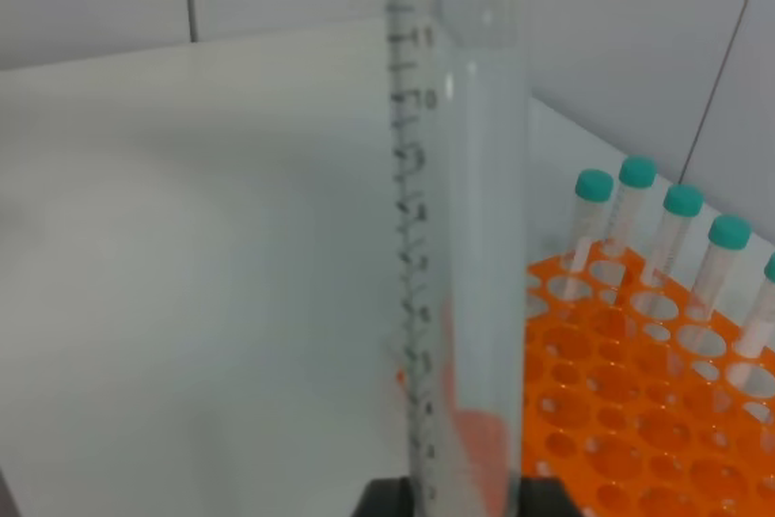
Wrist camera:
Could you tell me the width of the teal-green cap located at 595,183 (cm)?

2 cm

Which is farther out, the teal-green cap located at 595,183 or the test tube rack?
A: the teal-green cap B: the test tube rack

A

